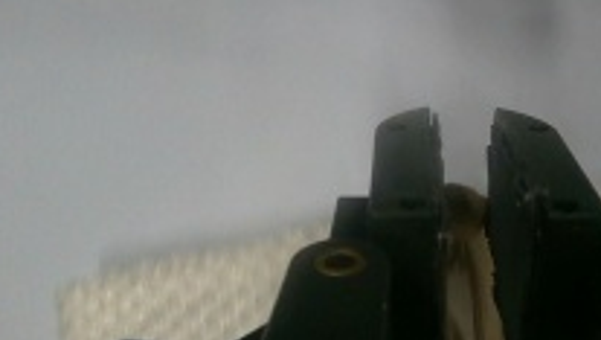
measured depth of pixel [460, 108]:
139 mm.
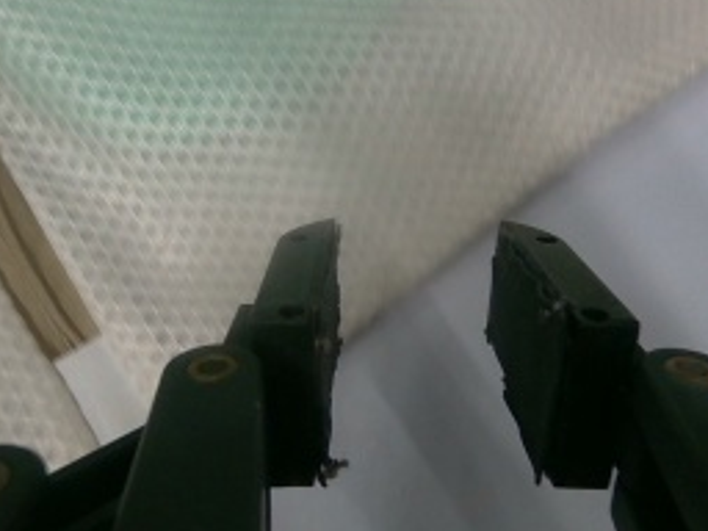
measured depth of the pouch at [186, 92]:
143 mm.
